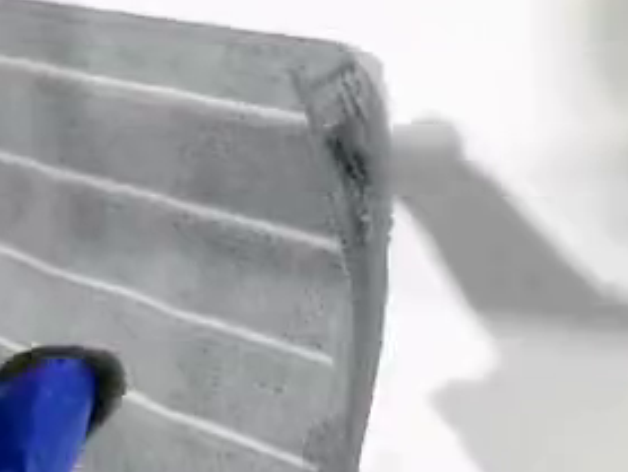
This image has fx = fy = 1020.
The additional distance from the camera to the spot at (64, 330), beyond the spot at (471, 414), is 0.032 meters.
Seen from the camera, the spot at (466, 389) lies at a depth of 0.198 meters.
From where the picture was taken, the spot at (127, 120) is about 0.220 meters away.
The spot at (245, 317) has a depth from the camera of 0.211 meters.
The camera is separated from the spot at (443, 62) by 0.192 meters.
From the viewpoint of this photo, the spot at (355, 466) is 0.209 meters away.
